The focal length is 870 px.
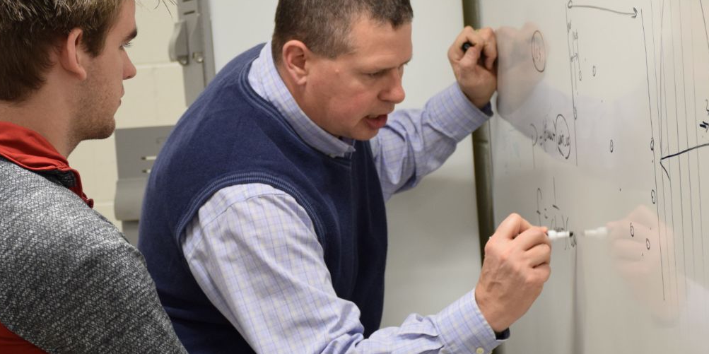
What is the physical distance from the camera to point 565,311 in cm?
128

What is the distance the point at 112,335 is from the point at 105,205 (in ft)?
6.61

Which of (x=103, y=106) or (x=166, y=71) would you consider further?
(x=166, y=71)

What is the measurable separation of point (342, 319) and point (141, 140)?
106 cm

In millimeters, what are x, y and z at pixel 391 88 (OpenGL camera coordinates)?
(56, 136, -1333)

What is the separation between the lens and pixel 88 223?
2.55 feet

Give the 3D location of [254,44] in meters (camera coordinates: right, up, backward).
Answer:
(-0.20, 0.26, -1.70)

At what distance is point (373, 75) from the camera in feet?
4.29

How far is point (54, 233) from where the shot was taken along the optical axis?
75 cm

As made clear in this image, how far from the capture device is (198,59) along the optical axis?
6.16 feet

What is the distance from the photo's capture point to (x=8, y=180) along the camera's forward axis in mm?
778

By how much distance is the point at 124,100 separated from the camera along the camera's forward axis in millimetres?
2600

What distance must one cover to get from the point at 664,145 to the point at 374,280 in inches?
27.3

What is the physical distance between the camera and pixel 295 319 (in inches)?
45.5

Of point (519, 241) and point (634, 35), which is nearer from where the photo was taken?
point (634, 35)

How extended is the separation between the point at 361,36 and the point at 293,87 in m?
0.13

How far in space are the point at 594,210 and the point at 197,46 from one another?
1034 mm

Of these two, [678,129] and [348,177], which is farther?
[348,177]

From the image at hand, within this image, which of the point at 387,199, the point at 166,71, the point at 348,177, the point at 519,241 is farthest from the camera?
the point at 166,71

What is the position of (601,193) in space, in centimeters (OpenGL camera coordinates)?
(31, -2, -109)

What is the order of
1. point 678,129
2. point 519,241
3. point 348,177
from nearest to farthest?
1. point 678,129
2. point 519,241
3. point 348,177

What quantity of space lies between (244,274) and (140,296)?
38cm

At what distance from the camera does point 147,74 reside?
2.68 m
